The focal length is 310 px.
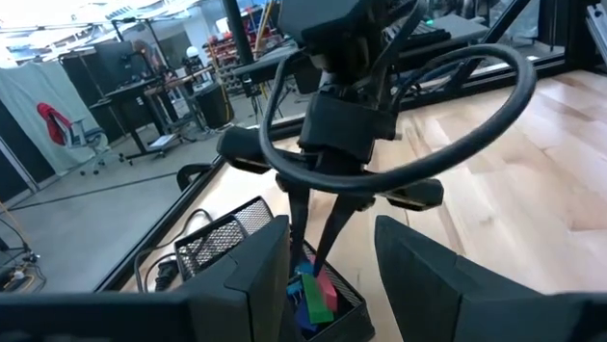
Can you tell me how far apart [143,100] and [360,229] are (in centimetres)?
396.8

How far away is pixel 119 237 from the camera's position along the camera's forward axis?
2.383m

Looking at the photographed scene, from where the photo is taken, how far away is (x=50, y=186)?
4.120 metres

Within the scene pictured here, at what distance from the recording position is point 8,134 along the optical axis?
3551mm

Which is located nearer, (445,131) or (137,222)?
(445,131)

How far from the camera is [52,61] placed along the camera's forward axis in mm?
3635

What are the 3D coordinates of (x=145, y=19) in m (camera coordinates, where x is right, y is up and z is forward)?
(-1.933, 1.845, 3.751)

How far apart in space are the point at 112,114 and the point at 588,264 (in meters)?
4.556

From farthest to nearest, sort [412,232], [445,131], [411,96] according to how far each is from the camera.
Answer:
[411,96] > [445,131] > [412,232]

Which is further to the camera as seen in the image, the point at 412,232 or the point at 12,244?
the point at 12,244

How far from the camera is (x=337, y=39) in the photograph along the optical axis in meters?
0.215

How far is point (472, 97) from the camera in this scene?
2.108 ft

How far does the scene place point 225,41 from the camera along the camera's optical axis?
3950 millimetres

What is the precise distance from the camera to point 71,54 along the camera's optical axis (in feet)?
11.715

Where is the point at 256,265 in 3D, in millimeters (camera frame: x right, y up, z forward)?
(-10, -21, 70)

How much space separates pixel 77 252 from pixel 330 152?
2.812m

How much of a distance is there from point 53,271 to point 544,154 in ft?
9.355

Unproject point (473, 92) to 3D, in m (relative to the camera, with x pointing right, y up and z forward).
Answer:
(0.363, 0.167, 0.660)

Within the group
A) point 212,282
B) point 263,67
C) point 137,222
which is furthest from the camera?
point 137,222

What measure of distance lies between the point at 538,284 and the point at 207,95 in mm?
3830

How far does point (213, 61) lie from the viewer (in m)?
3.882

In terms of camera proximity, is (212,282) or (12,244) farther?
(12,244)

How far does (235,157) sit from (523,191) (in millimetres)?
317
